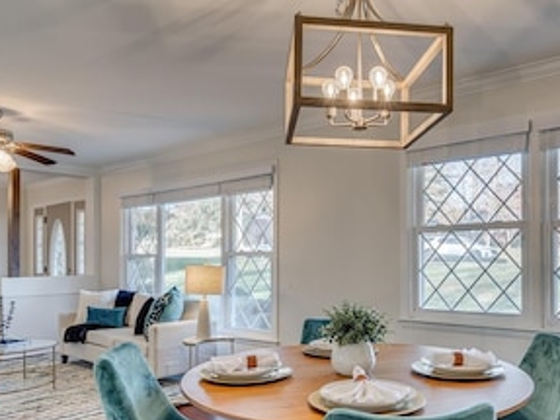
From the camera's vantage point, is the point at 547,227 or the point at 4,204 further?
the point at 4,204

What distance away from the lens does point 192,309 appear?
540 centimetres

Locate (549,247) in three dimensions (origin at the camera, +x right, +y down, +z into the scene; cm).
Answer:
(168, 24, 315)

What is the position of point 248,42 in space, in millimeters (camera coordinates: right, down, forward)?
(-162, -940, 3143)

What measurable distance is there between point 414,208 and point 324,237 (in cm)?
86

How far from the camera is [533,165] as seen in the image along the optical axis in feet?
10.7

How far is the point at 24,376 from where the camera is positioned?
16.7ft

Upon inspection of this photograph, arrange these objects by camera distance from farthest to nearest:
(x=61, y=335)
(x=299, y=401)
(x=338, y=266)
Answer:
(x=61, y=335) → (x=338, y=266) → (x=299, y=401)

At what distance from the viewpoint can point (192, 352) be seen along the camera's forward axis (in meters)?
4.90

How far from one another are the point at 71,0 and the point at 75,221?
19.4ft

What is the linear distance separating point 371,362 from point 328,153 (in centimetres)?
278

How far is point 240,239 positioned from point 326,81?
3484 millimetres

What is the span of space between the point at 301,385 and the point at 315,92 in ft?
8.82

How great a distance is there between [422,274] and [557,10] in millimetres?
1891

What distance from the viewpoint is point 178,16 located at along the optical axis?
2832 mm

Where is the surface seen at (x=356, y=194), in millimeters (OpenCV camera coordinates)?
(621, -108, 4192)

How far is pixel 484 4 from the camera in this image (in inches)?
103

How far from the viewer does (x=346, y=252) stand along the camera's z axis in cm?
422

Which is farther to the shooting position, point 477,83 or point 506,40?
point 477,83

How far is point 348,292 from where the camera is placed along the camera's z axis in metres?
4.18

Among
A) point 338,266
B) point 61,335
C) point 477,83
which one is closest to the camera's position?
point 477,83

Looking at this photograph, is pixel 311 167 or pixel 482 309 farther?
pixel 311 167

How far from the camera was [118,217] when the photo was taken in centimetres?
684
